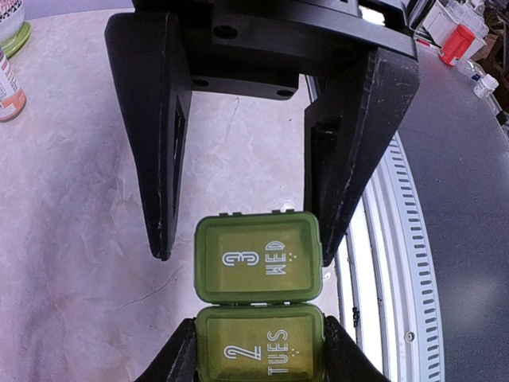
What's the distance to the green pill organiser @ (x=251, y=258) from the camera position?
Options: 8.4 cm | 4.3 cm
8.4 cm
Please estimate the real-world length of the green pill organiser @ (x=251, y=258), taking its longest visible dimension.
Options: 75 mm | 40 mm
40 mm
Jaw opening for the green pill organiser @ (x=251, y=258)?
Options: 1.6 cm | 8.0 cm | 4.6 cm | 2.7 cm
2.7 cm
